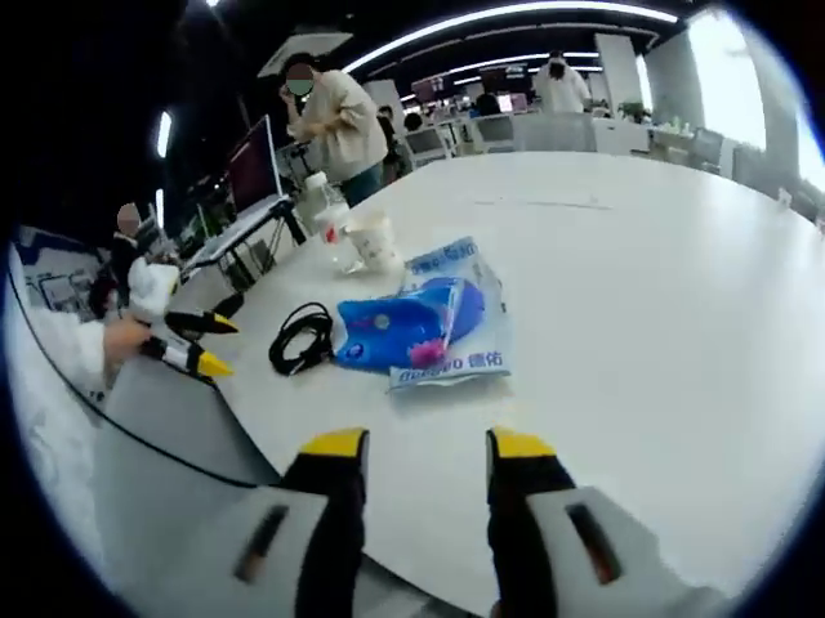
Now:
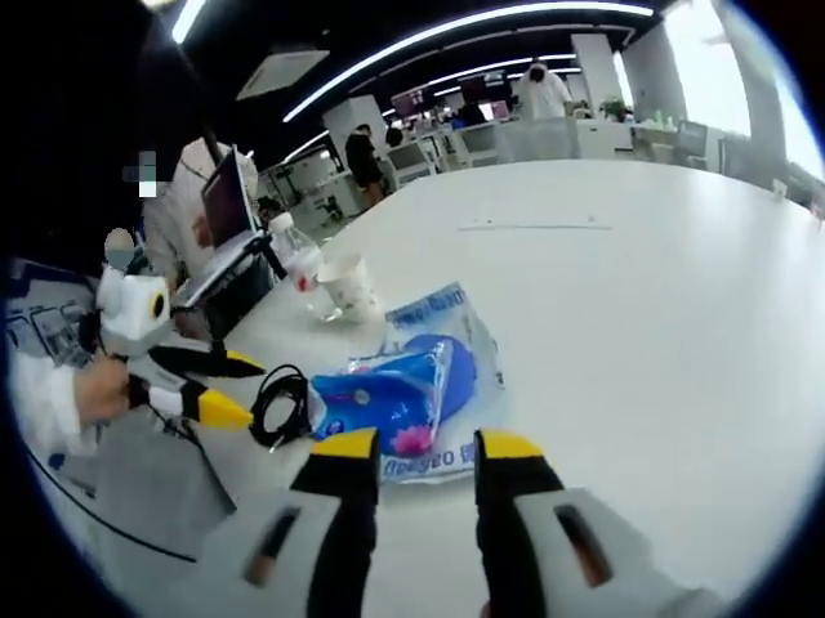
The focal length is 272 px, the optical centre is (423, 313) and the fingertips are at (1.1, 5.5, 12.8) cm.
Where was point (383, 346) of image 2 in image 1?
[402, 287]
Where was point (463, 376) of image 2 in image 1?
[472, 306]
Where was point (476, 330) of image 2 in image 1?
[485, 273]
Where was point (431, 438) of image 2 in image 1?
[443, 348]
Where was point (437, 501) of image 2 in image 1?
[446, 404]
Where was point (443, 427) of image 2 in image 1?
[453, 345]
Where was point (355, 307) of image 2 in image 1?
[377, 256]
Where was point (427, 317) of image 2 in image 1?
[442, 265]
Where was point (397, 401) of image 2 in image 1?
[414, 324]
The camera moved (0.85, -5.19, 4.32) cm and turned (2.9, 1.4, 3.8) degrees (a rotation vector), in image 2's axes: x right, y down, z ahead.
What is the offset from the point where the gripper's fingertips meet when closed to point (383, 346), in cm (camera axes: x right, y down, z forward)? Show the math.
Same point in image 1: (402, 287)
Lens distortion: small
With the camera's turn undone = (402, 287) rotated by (-2.9, -1.4, -3.8) degrees = (394, 302)
Shift in y = 302 - 346 = -44 px
Pixels from centre = 302 - 313 = -11 px
Depth = (focal length * move down - pixels from centre * move ahead) / shift = (272 * (-5.19) - (-11) * 4.32) / (-44) = (-1411.68 - (-47.52)) / (-44) = -1364.16 / (-44) = 31.0 cm
Right of the camera: about -4.7 cm
Down from the camera: about 3.9 cm
From the fingertips = (right, down, depth) - fingertips = (-4.7, 3.9, 31.0) - (1.1, 5.5, 12.8) = (-5.8, -1.6, 18.2) cm
Between the fingers? no
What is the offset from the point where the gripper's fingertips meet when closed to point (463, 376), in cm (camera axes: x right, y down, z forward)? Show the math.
Same point in image 1: (472, 306)
Lens distortion: small
With the camera's turn undone = (472, 306) rotated by (-2.9, -1.4, -3.8) degrees = (465, 317)
Shift in y = 317 - 376 = -59 px
Pixels from centre = 317 - 313 = 4 px
Depth = (focal length * move down - pixels from centre * move ahead) / shift = (272 * (-5.19) - 4 * 4.32) / (-59) = (-1411.68 - 17.28) / (-59) = -1428.96 / (-59) = 24.2 cm
Right of the camera: about 3.6 cm
Down from the camera: about 5.8 cm
From the fingertips = (right, down, depth) - fingertips = (3.6, 5.8, 24.2) - (1.1, 5.5, 12.8) = (2.5, 0.3, 11.4) cm
Between the fingers? no
